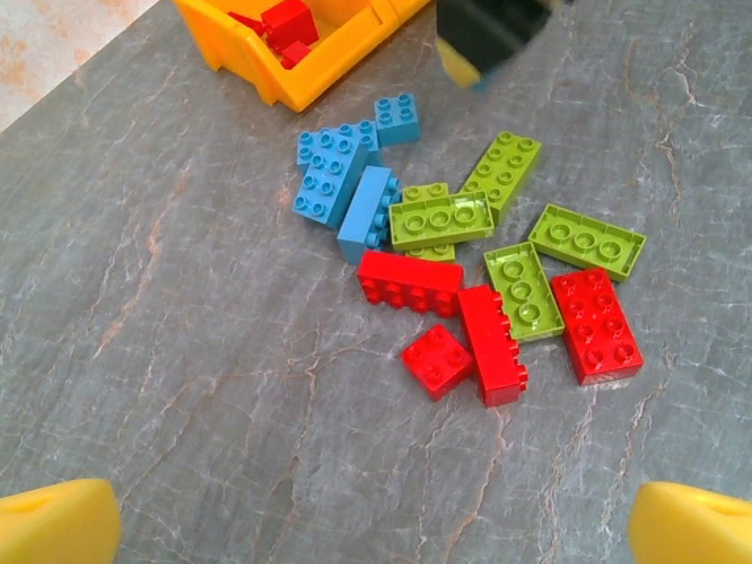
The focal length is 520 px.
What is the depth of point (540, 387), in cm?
30.0
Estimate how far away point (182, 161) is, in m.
0.46
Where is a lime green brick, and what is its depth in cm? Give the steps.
Pixel: (587, 242)
Edges: (537, 224), (635, 260)
Size in pixels = sqrt((635 - 537)**2 + (260 - 224)**2) = 104 px
Physical size ~ 6.3 cm
Depth = focal length * physical size / size in pixels = 520 * 6.3 / 104 = 31.5 cm
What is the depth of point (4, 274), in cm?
43.7
